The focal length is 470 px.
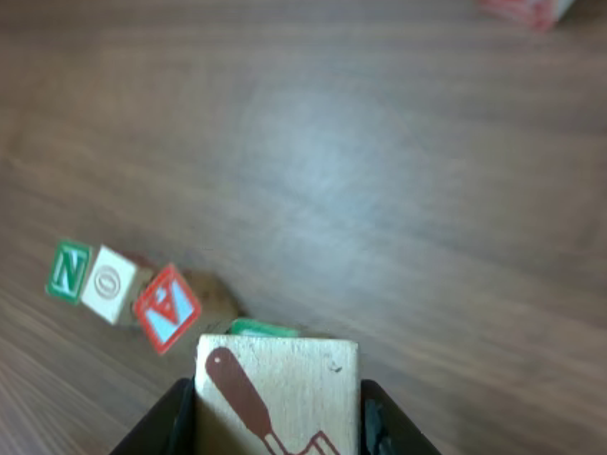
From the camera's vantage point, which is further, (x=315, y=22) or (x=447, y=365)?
(x=315, y=22)

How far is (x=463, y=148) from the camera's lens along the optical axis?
7.36 inches

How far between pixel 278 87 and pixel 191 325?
124 mm

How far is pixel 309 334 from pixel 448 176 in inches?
3.41

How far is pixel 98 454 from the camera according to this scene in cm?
24.0

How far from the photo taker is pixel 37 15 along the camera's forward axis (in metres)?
0.360

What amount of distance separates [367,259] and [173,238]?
0.109 m

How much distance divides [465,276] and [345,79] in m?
0.105

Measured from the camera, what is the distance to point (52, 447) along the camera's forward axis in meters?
0.257

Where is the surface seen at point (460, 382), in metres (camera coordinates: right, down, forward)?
(0.057, 0.056, 0.170)

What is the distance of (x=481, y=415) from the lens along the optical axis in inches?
6.49

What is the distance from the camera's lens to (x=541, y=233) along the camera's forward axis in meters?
0.168

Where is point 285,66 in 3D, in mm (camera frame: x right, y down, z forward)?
(-9, -81, 235)

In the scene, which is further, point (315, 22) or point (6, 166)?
point (6, 166)

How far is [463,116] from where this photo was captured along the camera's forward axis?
0.620ft

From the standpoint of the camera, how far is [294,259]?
8.31 inches

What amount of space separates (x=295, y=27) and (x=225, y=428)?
8.16 inches

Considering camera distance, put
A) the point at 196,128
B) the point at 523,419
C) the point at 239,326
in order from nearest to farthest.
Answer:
the point at 523,419
the point at 239,326
the point at 196,128

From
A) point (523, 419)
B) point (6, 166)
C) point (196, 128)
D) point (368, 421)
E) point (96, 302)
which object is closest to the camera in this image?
point (368, 421)

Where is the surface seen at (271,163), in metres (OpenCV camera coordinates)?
(-0.016, -0.031, 0.227)

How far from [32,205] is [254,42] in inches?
7.61

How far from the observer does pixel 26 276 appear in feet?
0.980

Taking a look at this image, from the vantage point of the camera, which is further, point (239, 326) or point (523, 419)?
point (239, 326)
